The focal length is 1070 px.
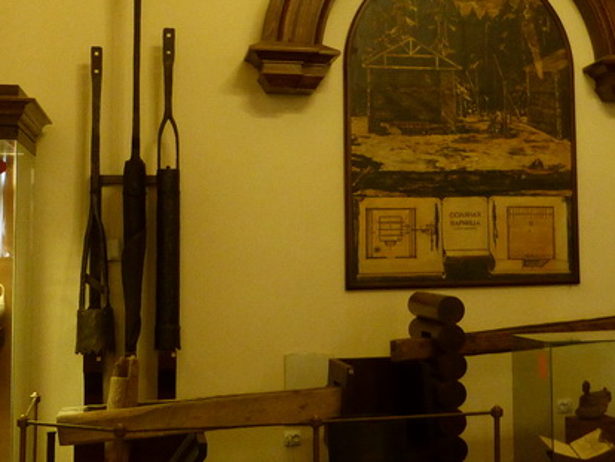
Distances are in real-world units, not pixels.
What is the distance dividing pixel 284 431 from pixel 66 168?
195cm

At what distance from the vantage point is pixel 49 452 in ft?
17.3

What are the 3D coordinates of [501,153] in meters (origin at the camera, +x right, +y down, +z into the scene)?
(1.20, -0.48, 6.53)

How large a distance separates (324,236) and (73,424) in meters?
2.08

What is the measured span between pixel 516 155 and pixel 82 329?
107 inches

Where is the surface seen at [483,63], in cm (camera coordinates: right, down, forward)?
(109, -104, 653)

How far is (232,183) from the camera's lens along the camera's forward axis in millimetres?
6381

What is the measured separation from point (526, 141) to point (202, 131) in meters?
1.98

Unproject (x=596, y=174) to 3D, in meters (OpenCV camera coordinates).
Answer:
(1.84, -0.36, 6.64)

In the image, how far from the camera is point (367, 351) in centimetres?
642

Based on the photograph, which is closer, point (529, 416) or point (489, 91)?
point (529, 416)

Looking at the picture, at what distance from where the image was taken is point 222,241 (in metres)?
6.38

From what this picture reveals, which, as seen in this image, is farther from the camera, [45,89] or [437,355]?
[45,89]

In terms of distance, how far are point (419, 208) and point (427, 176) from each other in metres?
0.20

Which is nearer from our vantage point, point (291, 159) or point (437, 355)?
point (437, 355)

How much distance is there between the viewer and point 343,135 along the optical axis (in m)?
6.43

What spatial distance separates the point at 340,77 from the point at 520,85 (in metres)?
1.13

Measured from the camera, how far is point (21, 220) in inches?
230

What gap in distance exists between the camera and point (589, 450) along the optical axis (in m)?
4.65

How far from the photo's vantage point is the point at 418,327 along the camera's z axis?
17.8 feet

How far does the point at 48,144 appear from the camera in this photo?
6.28 metres
